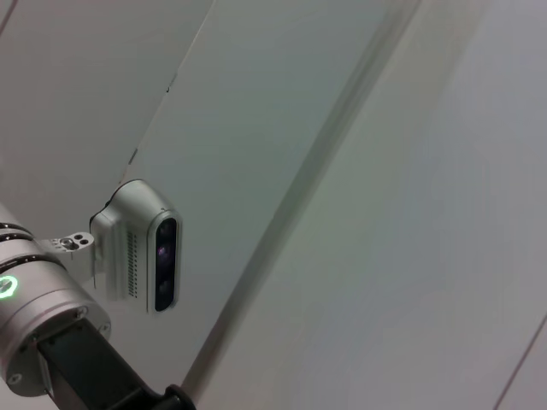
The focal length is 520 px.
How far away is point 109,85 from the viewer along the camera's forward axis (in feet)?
3.724

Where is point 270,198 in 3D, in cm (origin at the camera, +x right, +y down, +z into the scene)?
(-1.7, -1.6, 99.6)

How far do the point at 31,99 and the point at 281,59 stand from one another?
0.571 m

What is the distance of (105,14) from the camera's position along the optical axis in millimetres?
1110

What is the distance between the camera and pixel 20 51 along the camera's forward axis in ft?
3.662

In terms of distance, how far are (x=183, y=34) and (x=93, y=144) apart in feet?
1.026

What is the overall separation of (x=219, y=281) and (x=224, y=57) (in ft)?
1.418

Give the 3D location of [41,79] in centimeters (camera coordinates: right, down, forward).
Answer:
(-51.3, -27.6, 112.8)

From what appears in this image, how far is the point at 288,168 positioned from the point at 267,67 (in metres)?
0.195

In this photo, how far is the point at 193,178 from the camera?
1.005m

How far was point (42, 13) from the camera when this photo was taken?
3.624 feet

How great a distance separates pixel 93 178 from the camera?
45.78 inches

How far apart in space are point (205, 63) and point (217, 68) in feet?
0.092

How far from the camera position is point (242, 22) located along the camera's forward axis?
38.51 inches

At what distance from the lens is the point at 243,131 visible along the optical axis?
0.985 meters

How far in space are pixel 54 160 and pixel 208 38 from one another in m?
0.455

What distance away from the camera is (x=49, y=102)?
1.137m

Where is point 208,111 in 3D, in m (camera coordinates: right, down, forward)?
(-0.136, -0.183, 0.995)
